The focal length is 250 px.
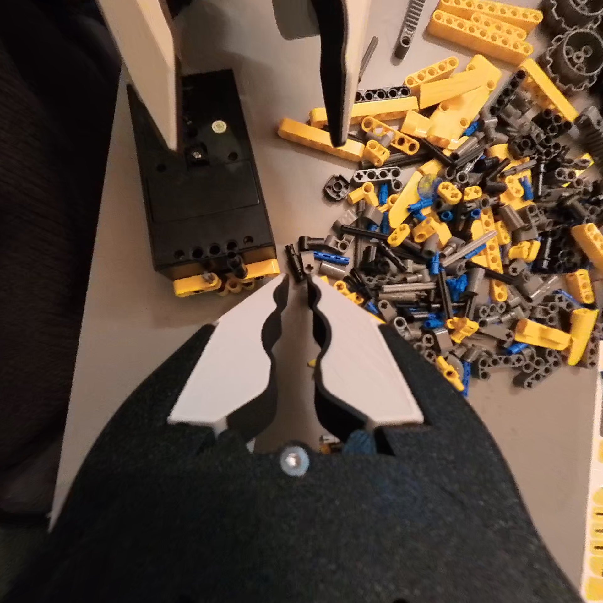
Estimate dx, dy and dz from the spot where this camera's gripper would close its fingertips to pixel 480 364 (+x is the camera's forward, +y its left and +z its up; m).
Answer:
(0.015, -0.119, -0.056)

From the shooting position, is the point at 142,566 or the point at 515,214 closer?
the point at 142,566

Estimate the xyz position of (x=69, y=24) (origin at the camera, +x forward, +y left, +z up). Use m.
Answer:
(0.206, 0.189, 0.226)

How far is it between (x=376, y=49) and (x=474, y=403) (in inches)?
9.70

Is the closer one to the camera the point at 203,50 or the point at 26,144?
the point at 26,144

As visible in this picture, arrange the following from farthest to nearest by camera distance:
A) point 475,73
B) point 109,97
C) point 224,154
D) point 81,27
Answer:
point 81,27 → point 109,97 → point 475,73 → point 224,154

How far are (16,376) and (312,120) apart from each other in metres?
0.235

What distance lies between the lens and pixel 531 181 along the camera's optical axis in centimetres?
16.9

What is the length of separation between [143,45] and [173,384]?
95mm

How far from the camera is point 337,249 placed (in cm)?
15.7

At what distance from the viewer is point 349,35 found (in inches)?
3.60

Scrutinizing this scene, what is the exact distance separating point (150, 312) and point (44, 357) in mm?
71

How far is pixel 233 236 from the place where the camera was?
119mm

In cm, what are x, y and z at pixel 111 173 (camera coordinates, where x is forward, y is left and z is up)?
(15.3, 11.5, 7.8)

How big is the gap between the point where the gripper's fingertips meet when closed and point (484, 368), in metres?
0.132

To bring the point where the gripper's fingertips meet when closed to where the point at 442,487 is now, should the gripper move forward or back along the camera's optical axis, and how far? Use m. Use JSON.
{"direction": "back", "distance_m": 0.103}

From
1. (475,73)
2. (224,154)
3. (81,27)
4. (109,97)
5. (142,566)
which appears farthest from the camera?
(81,27)

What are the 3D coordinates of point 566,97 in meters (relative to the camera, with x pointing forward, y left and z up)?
(0.179, -0.187, 0.144)

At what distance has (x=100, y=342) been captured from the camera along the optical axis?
15.1 centimetres

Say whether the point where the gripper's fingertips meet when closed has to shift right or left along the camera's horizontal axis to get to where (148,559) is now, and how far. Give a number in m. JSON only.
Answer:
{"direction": "left", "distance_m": 0.024}

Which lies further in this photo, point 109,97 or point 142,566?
point 109,97

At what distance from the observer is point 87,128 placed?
161mm

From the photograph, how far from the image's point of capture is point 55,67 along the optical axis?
0.154 meters

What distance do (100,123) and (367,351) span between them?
0.220 meters

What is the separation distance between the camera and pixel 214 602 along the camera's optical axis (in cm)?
3.6

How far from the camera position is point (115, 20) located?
6.8cm

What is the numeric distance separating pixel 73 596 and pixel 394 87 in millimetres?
238
